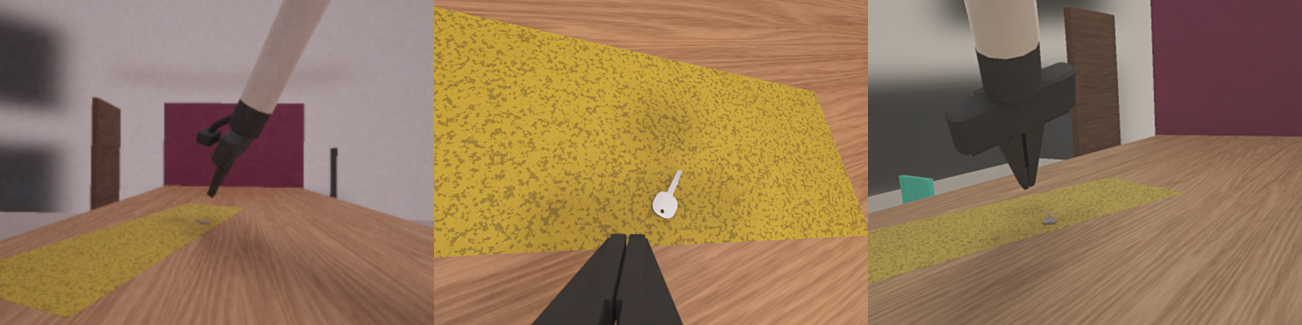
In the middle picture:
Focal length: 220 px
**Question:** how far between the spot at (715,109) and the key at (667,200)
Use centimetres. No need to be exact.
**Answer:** About 13 cm, straight-line.

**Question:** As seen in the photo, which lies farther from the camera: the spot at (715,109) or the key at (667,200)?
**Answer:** The spot at (715,109) is further away.

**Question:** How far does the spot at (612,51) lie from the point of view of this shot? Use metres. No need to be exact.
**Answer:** Roughly 0.24 m.

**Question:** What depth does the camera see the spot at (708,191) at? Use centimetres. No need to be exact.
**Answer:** About 22 cm from the camera.

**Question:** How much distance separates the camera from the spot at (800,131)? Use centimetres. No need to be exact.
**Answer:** Close to 30 cm.

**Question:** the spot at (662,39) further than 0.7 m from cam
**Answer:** no

